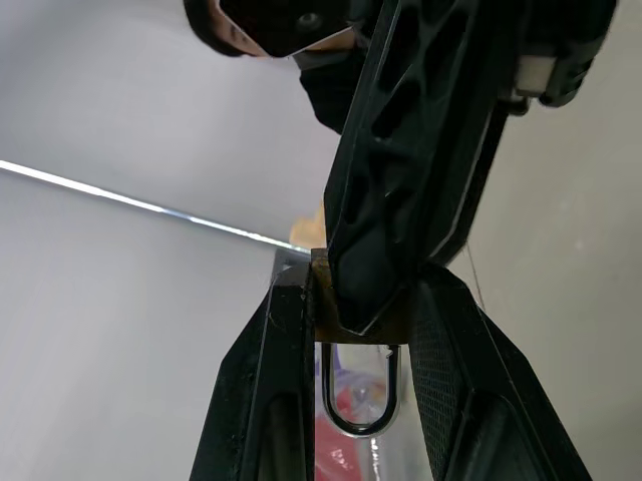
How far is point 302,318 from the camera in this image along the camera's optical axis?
70 mm

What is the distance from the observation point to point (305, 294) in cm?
7.6

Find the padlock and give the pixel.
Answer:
(327, 327)

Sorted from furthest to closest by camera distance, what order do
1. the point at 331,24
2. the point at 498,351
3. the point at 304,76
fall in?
the point at 304,76
the point at 331,24
the point at 498,351

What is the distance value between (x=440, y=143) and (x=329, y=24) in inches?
3.55

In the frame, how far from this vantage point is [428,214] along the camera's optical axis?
0.256 feet

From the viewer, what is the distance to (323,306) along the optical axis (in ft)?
0.30

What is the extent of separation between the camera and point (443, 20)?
71 mm

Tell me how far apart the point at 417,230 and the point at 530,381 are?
3.3cm

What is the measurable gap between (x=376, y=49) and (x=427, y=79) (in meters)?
0.02

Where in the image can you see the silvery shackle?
[355,396]

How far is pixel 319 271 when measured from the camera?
0.298ft

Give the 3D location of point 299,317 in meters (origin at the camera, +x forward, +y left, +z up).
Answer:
(0.070, 0.004, -0.013)

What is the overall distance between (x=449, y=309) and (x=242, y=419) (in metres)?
0.04

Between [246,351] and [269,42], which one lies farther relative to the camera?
[269,42]

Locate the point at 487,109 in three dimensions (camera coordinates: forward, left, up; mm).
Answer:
(75, -31, 25)

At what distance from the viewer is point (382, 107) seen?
0.265 ft

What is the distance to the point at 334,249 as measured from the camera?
0.09 metres

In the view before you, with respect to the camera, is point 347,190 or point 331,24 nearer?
point 347,190
